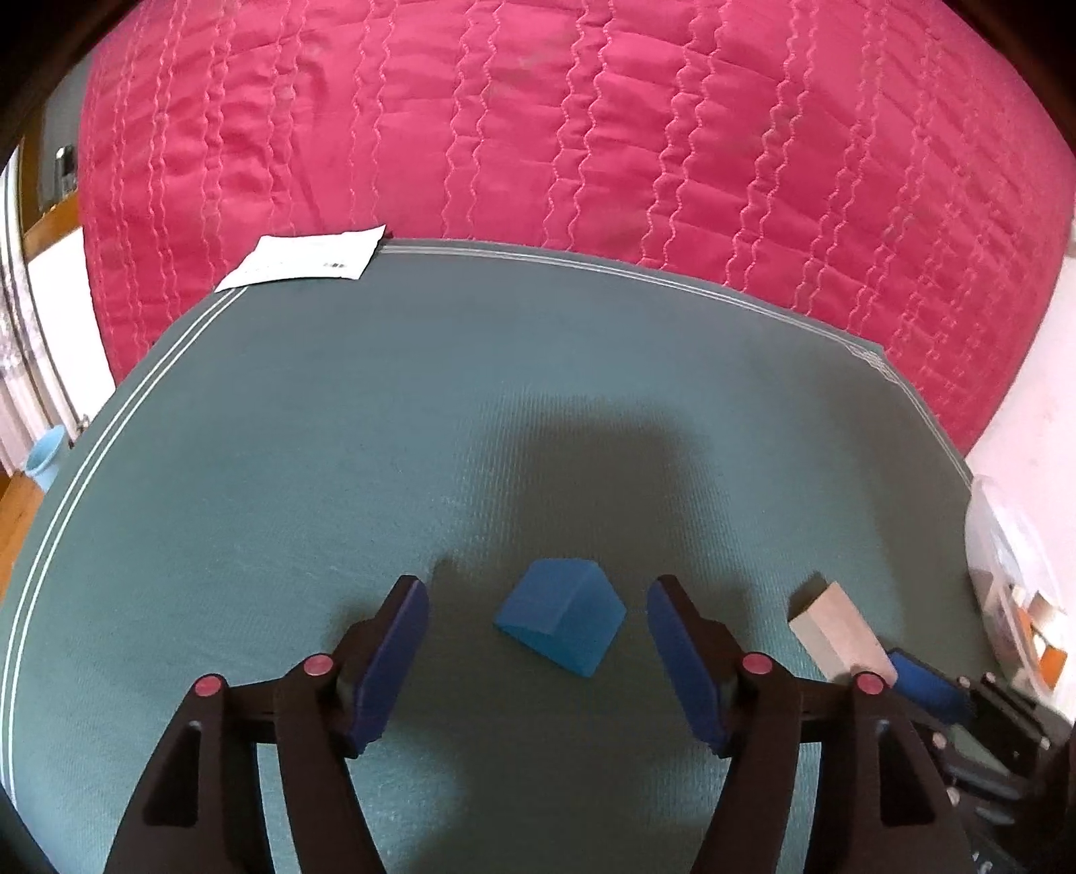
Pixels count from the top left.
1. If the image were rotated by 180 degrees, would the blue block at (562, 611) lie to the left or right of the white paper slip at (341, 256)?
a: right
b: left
b: left
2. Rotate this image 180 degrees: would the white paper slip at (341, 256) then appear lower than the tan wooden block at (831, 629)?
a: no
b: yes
b: yes
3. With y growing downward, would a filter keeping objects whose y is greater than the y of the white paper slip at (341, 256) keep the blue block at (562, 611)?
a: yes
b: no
a: yes
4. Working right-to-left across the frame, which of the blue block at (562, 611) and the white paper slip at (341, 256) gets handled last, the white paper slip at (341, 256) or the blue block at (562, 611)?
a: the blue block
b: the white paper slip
b: the white paper slip
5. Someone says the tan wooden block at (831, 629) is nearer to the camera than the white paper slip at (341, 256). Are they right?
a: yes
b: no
a: yes
